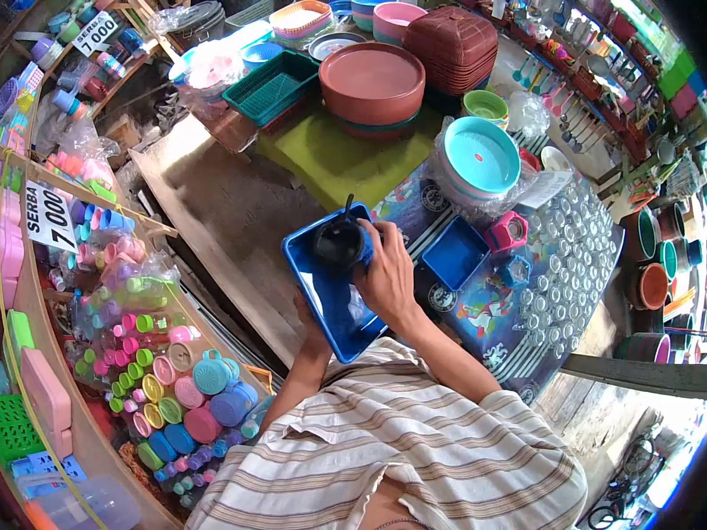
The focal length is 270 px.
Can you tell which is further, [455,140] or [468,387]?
[455,140]

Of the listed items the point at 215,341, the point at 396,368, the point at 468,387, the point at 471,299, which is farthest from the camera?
the point at 471,299

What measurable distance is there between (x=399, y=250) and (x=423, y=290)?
607 mm

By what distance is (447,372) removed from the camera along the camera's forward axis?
1.236 ft

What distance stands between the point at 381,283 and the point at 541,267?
952 millimetres

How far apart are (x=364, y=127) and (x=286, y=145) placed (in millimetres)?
343

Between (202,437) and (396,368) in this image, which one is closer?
(396,368)

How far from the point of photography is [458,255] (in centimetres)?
91.7

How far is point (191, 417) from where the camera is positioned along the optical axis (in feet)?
1.97

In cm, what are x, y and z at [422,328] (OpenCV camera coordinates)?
(10.4, 9.4, 39.3)

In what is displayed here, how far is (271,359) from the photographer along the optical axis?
1231mm

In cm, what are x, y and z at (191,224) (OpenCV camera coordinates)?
(-96.8, -24.3, 141.8)

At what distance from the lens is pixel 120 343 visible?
637 millimetres

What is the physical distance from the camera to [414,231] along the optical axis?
0.97 m

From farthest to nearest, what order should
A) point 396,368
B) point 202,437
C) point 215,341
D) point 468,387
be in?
point 215,341 > point 202,437 > point 396,368 > point 468,387

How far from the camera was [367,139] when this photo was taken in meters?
1.05

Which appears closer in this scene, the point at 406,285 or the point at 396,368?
the point at 406,285

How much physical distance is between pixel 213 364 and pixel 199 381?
6.9 centimetres

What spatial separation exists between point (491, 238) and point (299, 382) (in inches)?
32.83

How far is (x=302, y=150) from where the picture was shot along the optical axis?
1.05 m

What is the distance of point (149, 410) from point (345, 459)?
0.77m

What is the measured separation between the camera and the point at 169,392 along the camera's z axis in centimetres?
66.4

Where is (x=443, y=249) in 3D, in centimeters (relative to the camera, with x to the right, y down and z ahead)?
(31.6, -5.3, 91.5)
